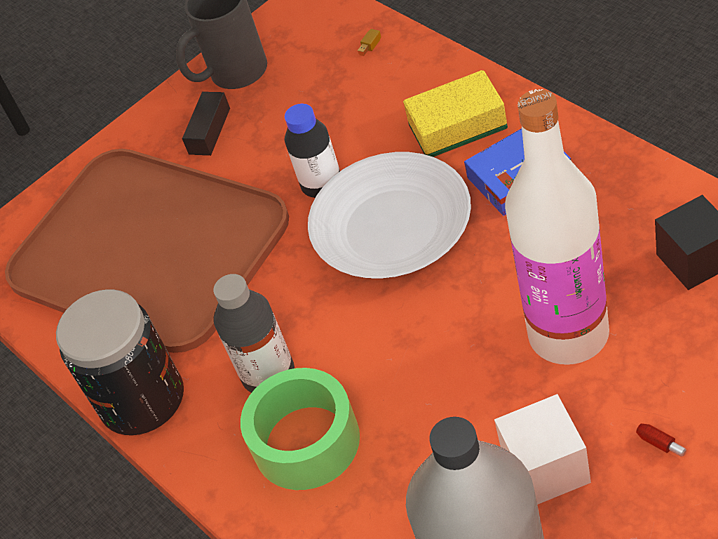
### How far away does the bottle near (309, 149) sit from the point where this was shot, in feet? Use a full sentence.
The bottle near (309, 149) is at a depth of 4.5 feet.

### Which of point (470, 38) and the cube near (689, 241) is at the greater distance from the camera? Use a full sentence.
Seen from the camera, of point (470, 38) and the cube near (689, 241) the further one is point (470, 38).

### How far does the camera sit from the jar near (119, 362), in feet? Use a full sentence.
The estimated depth of the jar near (119, 362) from the camera is 4.0 feet.

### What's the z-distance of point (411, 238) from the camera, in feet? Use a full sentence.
As far as I can tell, point (411, 238) is 4.5 feet from the camera.

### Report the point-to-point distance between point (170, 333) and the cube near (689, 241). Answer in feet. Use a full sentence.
The straight-line distance between point (170, 333) and the cube near (689, 241) is 1.7 feet.

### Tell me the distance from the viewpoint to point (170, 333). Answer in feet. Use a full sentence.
Point (170, 333) is at a depth of 4.5 feet.

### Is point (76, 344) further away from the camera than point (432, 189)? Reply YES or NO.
NO

